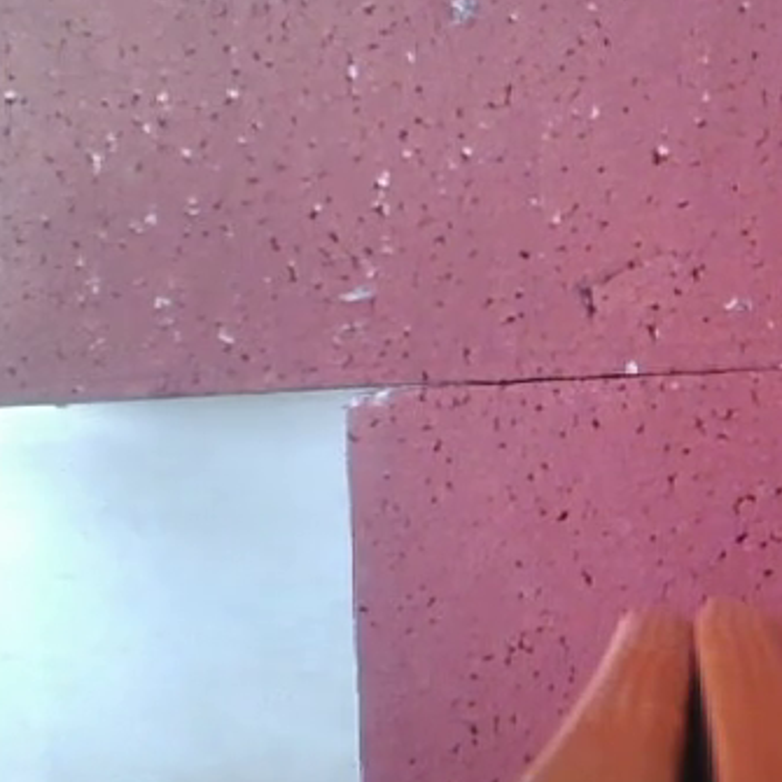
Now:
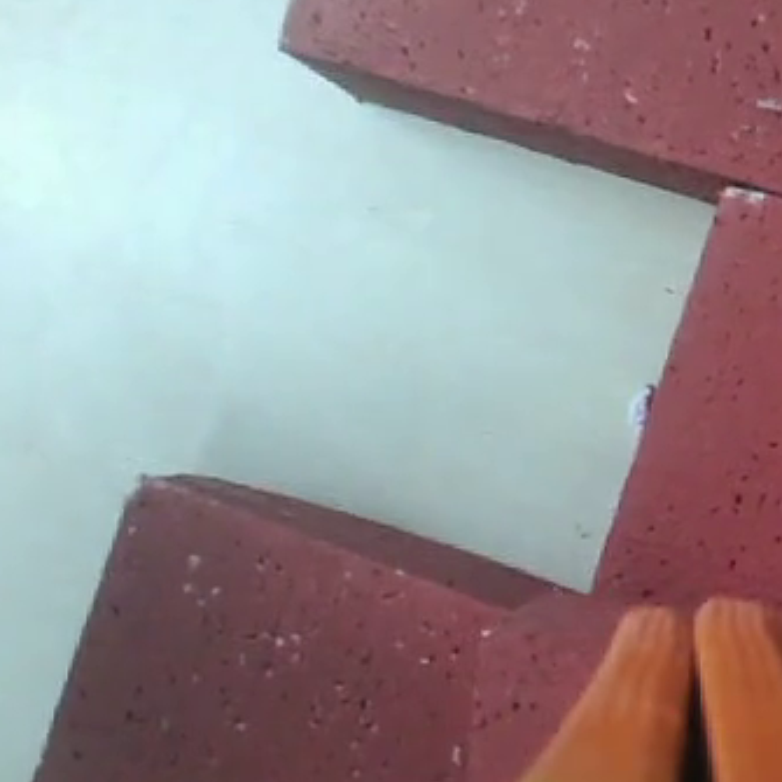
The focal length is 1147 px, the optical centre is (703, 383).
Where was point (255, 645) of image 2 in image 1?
out of view
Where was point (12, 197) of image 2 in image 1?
out of view
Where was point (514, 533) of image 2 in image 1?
out of view
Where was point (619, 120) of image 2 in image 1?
[225, 365]
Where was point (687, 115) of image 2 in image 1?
[285, 337]
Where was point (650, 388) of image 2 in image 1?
hidden
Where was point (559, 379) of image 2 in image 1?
[328, 620]
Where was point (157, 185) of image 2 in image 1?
out of view
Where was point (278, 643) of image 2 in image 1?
out of view
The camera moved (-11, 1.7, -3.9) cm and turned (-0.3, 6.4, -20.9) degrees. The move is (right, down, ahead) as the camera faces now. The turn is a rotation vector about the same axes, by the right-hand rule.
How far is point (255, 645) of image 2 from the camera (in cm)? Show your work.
Match in image 1: out of view, so can't triangulate
Depth ≈ 30.3 cm
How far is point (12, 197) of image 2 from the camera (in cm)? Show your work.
Match in image 1: out of view, so can't triangulate
Depth ≈ 37.7 cm
